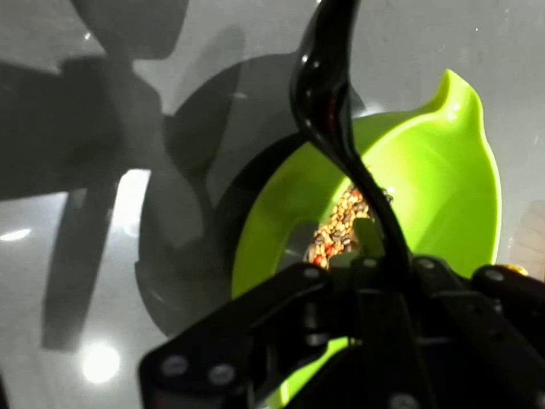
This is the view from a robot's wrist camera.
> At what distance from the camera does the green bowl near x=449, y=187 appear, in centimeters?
about 26.9 centimeters
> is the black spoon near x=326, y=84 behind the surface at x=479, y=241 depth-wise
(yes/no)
no
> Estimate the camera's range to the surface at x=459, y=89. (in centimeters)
about 20.1 centimeters
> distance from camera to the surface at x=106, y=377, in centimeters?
about 22.0 centimeters
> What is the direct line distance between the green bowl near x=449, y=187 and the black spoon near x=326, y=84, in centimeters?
about 17.9 centimeters
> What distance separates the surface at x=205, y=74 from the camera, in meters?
about 0.211 meters
